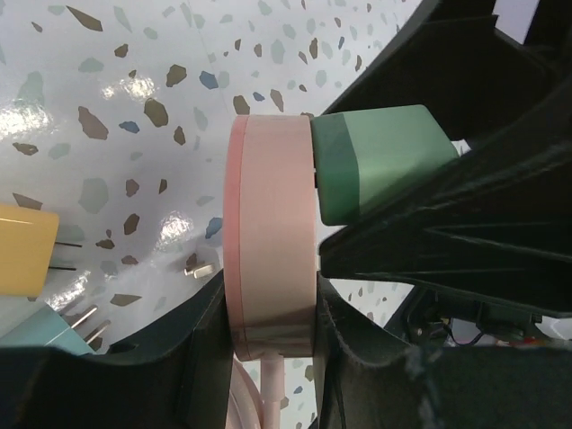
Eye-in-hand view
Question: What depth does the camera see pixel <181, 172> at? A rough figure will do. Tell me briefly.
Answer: Pixel <181, 172> sits about 24 centimetres away.

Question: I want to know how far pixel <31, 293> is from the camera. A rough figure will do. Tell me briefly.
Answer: 17 centimetres or so.

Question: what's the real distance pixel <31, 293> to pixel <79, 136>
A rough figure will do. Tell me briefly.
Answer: That's roughly 9 centimetres.

